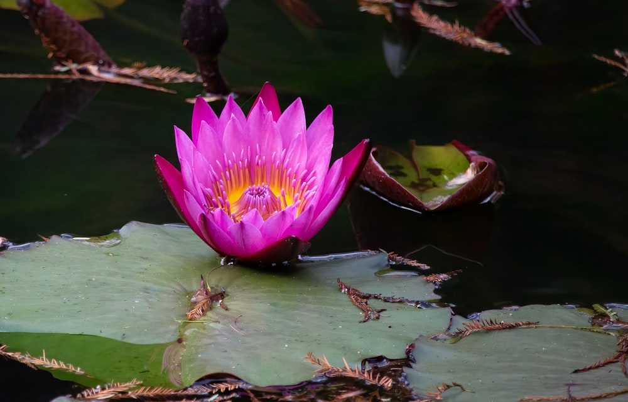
The camera sees the curled lily pad at (433,176) at a depth of 61.7 centimeters.
Measured from the camera, the closer of pixel (475,50) and the brown pine needle debris at (487,327) is the brown pine needle debris at (487,327).
The distance from the camera to the pink water lily flower comes out to 52.0 centimeters.
From where the picture was taken, the outer pink petal at (338,186) is about 49.9 centimeters away.
The camera sees the flower center at (259,186) at a depth of 51.0 centimeters.
The distance from the camera to pixel (405,333) comes out to 45.6 centimeters.
The image puts pixel (161,299) at a depth of 46.4 centimeters.
